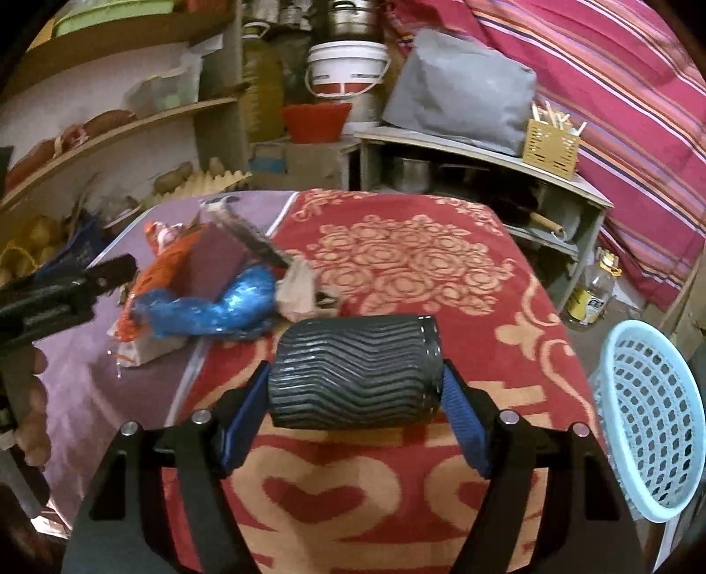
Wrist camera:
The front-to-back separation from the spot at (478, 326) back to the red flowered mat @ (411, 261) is 7.5 cm.
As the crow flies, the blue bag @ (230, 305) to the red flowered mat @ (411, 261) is 19.6 cm.
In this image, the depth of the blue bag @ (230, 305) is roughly 19.2 cm.
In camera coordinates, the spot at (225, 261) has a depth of 19.9 cm.
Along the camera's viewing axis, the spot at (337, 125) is 70.7 cm out.
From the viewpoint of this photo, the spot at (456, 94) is 58.4 cm away.
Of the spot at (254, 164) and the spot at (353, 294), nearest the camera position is the spot at (353, 294).
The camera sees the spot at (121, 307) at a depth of 23.5 cm.
